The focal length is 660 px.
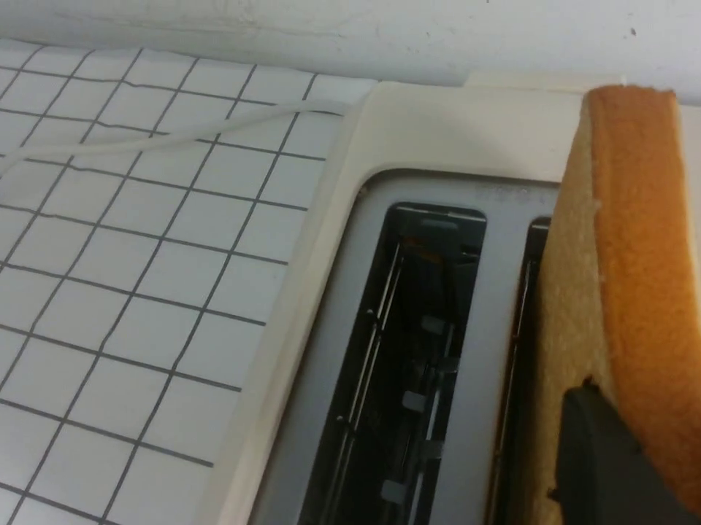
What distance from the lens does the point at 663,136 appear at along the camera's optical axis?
0.136 metres

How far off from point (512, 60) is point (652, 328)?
371 millimetres

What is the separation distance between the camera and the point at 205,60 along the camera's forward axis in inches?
20.40

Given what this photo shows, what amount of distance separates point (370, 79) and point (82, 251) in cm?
23.4

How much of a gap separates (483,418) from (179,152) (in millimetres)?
372

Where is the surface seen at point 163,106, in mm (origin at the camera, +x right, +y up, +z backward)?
(-138, 115, -499)

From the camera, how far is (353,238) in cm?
21.1

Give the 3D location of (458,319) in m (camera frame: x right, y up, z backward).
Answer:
(0.040, -0.021, -0.240)

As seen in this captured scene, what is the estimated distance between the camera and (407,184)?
214 mm

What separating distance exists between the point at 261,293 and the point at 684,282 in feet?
1.051

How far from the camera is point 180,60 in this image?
521mm

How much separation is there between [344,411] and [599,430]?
100mm

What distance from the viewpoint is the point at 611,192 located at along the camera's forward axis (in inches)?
5.10

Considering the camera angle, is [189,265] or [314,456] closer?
[314,456]

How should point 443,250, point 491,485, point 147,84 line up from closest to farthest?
point 491,485, point 443,250, point 147,84

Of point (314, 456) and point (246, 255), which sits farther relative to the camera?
point (246, 255)

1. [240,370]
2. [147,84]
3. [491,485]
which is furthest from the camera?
[147,84]

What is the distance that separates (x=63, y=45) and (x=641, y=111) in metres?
0.559

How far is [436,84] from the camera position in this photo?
48.2cm

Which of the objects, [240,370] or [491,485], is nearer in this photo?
[491,485]

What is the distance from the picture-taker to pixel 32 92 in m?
0.546

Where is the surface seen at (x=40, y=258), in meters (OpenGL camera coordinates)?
(-0.207, 0.003, -0.453)

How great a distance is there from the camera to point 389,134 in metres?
0.221
